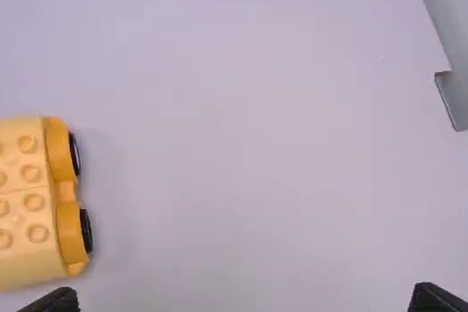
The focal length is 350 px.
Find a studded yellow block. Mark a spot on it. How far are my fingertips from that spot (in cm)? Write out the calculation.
Where the fingertips would meet: at (246, 305), depth ≈ 9.5 cm
Studded yellow block: at (23, 239), depth ≈ 17.1 cm
Forward = object depth - fingertip depth = 17.1 - 9.5 = 7.6 cm
Right of the fingertips ≈ -11.0 cm
Down from the fingertips ≈ -0.4 cm
Distance = sqrt(forward^2 + right^2 + down^2) = sqrt(7.6^2 + (-11.0)^2 + (-0.4)^2) = 13.4 cm
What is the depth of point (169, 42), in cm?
26.8
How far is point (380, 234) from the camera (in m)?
0.28
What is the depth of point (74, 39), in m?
0.24
